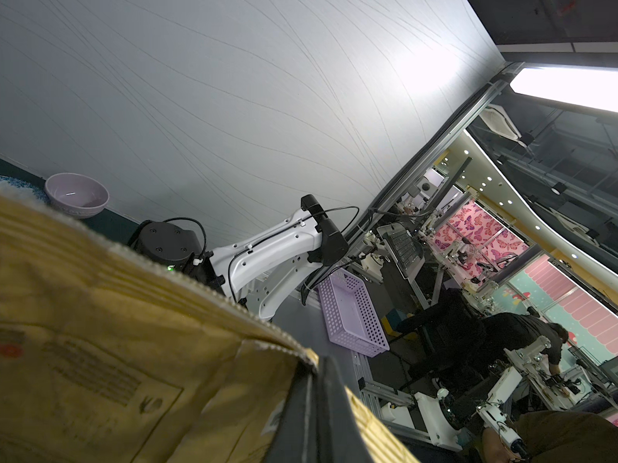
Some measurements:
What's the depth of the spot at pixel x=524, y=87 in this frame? I'd estimate 567 millimetres.
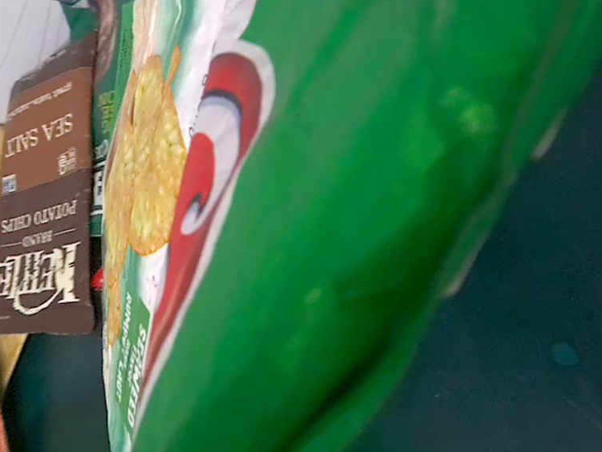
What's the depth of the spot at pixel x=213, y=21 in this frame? I'd estimate 108 millimetres.
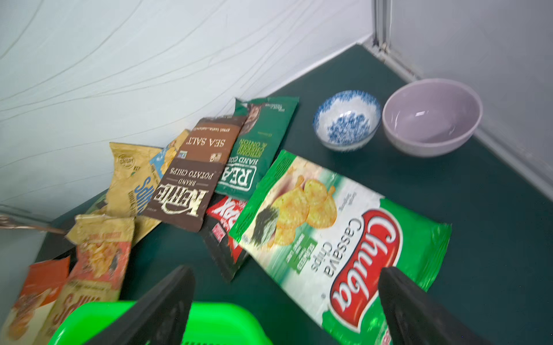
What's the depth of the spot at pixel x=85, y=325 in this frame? I'd estimate 316 millimetres.
